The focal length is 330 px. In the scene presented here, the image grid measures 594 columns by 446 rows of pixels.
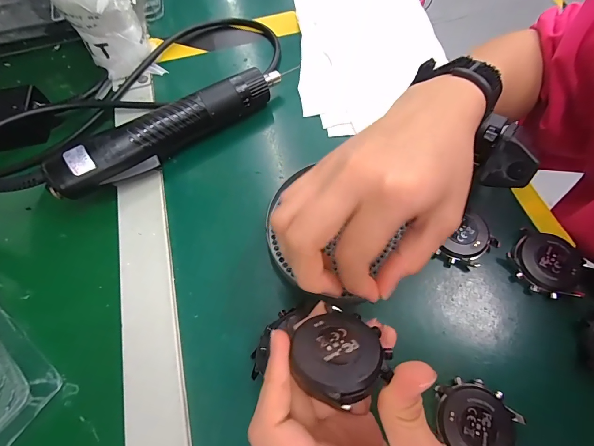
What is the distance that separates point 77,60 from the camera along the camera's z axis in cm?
37.5

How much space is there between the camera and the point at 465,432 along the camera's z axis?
19.6 cm

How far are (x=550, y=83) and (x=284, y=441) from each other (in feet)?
1.05

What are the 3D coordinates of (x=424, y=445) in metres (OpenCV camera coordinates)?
(0.053, 0.093, 0.137)

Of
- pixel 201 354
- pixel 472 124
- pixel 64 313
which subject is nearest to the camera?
pixel 472 124

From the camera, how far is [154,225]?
0.27 metres

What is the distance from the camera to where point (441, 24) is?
1.45 meters

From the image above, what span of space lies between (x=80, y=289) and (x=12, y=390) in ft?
0.25

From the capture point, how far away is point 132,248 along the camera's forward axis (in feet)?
0.87

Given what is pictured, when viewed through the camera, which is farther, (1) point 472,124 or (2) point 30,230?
(2) point 30,230

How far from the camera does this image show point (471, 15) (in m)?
1.47

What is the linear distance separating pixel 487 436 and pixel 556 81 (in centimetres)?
26.3

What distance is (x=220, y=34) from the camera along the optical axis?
383 mm

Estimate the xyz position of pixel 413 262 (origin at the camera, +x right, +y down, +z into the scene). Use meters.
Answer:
(0.065, 0.022, 0.181)

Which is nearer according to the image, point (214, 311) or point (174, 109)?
point (214, 311)

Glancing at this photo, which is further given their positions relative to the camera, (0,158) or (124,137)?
(0,158)

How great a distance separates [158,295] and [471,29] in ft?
5.89

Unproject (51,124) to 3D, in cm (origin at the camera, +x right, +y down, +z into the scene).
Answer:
(-24.5, -9.8, 32.8)

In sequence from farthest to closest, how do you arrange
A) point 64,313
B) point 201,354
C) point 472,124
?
point 64,313 → point 201,354 → point 472,124

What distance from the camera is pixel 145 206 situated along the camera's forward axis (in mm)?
281

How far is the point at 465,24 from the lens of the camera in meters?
1.48

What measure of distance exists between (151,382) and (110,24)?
31.7 centimetres

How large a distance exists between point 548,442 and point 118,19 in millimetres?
486
